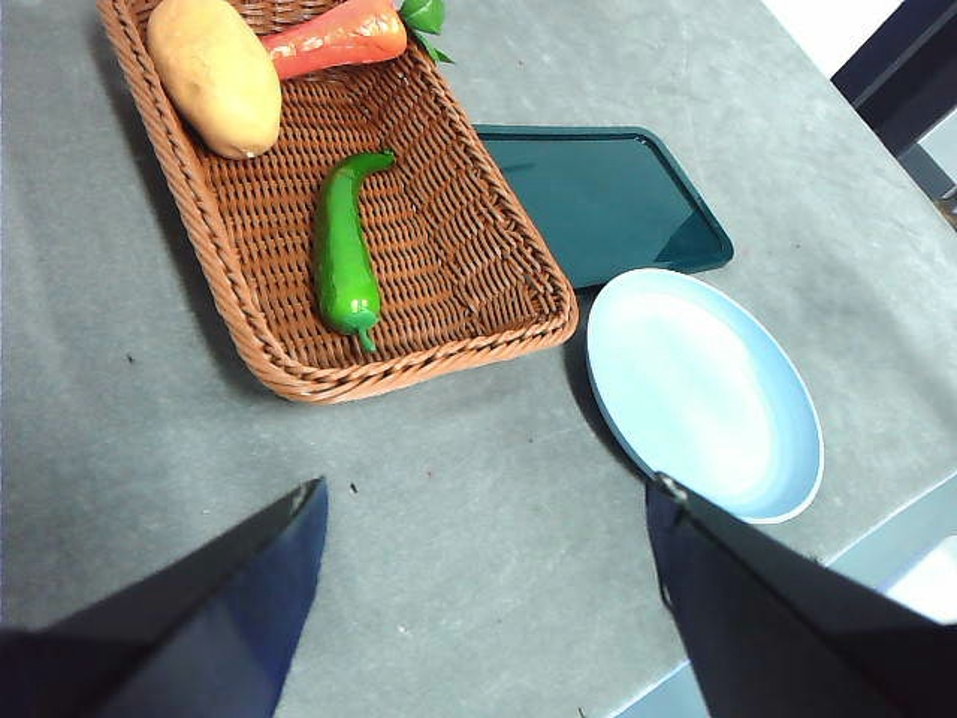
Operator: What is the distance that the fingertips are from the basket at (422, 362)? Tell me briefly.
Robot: 0.189 m away.
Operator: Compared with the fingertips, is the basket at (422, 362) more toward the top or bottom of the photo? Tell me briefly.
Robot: The basket at (422, 362) is closer to the top edge than the fingertips.
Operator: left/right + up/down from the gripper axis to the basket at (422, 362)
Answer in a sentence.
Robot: Move the gripper 0.031 m to the left and 0.040 m down.
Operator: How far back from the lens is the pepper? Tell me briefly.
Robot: Its depth is about 0.361 m.
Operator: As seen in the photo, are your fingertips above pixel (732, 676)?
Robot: Yes.
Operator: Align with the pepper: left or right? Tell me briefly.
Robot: Left, judging by the image.
